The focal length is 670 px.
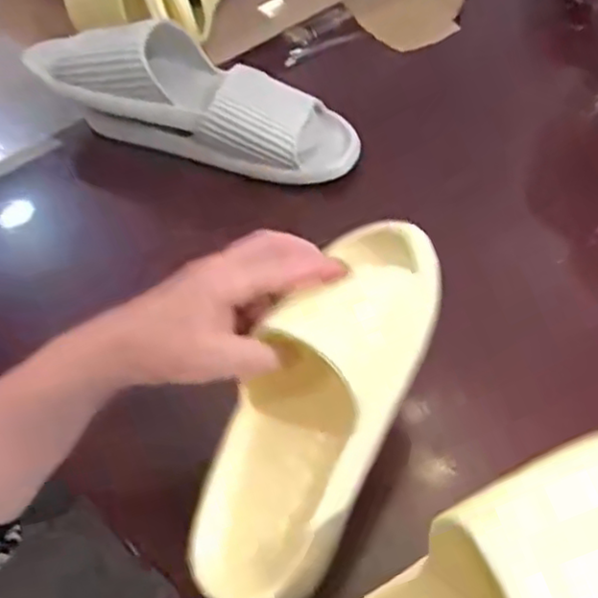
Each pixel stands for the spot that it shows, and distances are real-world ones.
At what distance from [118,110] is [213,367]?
1.249 feet

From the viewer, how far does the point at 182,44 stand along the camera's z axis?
71.1cm

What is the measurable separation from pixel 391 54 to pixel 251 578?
665mm

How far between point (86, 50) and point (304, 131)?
8.00 inches

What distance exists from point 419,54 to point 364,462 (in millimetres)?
604

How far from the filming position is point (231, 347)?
388 millimetres

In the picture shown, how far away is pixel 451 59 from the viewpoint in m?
0.821

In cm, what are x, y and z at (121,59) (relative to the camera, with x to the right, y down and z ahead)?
(-15.0, -21.0, 64.6)

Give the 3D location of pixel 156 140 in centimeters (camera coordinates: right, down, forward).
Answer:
(-13.2, -15.1, 69.7)

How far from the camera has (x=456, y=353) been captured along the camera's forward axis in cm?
72.8

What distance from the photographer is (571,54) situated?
0.790m

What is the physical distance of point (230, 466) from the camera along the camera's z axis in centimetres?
41.2

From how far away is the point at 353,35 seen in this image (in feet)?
2.758

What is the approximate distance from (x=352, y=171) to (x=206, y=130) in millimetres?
141

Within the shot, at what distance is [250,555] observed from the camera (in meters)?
0.378

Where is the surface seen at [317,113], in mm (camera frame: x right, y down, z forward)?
(24, -181, 686)

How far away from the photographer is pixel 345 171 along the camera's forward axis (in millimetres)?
657

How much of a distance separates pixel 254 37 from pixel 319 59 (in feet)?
0.281
